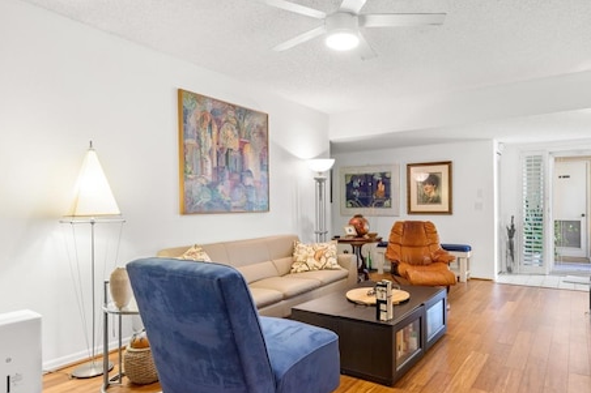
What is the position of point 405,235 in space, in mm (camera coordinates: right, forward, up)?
(1402, 4790, -493)

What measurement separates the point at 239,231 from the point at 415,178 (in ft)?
10.8

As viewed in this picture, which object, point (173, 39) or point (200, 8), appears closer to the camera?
point (200, 8)

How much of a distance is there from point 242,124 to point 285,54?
1.04 metres

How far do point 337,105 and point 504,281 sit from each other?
3551 mm

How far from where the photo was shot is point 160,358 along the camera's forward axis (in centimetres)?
204

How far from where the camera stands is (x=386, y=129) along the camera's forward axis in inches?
211

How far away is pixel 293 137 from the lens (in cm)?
530

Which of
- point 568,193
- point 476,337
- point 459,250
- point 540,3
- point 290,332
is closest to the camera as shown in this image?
point 290,332

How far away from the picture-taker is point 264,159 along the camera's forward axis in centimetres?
478

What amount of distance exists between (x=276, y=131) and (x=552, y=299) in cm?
394

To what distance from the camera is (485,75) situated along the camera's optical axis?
4075mm

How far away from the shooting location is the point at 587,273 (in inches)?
223

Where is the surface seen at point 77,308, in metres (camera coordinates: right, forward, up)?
(-1.65, 3.22, -0.87)

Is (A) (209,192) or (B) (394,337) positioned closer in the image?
(B) (394,337)

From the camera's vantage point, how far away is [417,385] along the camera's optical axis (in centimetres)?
244

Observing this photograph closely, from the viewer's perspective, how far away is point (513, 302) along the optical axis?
431 cm

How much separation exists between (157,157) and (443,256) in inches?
130

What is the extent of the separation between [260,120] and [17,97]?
7.71 feet

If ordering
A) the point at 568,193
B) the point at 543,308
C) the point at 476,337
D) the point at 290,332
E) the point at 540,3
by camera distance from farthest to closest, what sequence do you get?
the point at 568,193 → the point at 543,308 → the point at 476,337 → the point at 540,3 → the point at 290,332

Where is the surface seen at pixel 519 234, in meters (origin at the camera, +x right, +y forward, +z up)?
(3.65, 5.98, -0.62)

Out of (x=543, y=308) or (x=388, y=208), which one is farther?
(x=388, y=208)

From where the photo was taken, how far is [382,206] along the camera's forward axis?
6.72 metres
